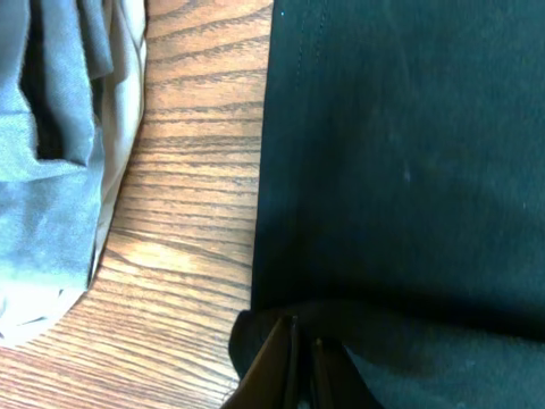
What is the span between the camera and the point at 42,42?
106mm

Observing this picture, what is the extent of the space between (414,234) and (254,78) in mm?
83

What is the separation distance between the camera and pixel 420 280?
0.13m

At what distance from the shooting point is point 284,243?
0.15 m

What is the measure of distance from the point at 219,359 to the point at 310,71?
0.13 m

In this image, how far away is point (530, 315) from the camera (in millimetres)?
123

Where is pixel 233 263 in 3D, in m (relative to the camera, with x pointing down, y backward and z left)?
(0.024, -0.155, 0.016)

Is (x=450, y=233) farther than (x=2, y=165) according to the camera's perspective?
Yes

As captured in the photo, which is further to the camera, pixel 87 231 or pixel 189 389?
pixel 189 389

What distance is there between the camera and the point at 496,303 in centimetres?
12.5

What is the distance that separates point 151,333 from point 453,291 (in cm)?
13.1

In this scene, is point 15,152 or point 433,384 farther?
point 433,384

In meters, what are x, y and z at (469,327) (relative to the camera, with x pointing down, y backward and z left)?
(0.046, -0.129, -0.073)

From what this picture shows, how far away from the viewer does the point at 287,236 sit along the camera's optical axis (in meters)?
0.15

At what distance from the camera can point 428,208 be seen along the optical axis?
0.13 meters

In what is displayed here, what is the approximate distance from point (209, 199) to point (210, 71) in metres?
0.05

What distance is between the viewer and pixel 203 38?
0.14 metres

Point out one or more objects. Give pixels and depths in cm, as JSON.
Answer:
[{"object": "black cloth", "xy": [453, 170], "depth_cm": 12.4}]
